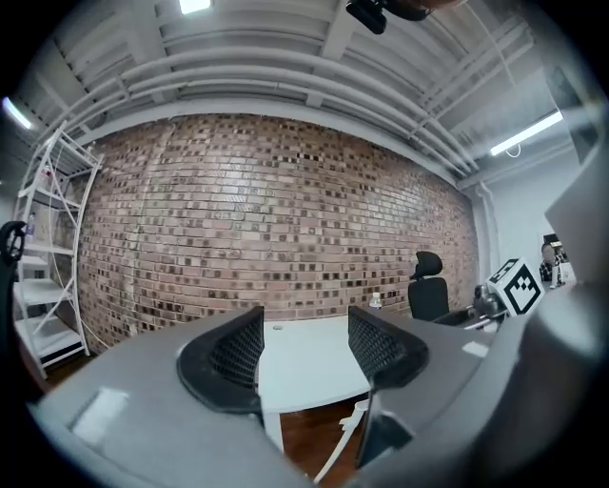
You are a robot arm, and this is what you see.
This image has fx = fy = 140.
Query: Would pixel x=426, y=283 be farther from the viewpoint than pixel x=407, y=276? Answer yes or no.
Result: no
Query: pixel x=395, y=218 further than 200 centimeters from cam
Answer yes or no.
Result: no
Query: distance camera pixel x=401, y=247
Answer in a sentence.
Result: Seen from the camera, pixel x=401, y=247 lies at a depth of 114.3 centimeters.
Query: Please report the distance between the lens and pixel x=194, y=162. Answer in a sentence.
Result: From where the picture was taken, pixel x=194, y=162 is about 78.9 centimeters away.
Query: How far off is pixel x=274, y=304 from whoever took this picture? Answer in a sentence.
Result: In this image, the depth of pixel x=274, y=304 is roughly 82.4 centimeters.
Query: distance camera pixel x=402, y=191
Answer in a sentence.
Result: Pixel x=402, y=191 is at a depth of 125.5 centimeters.
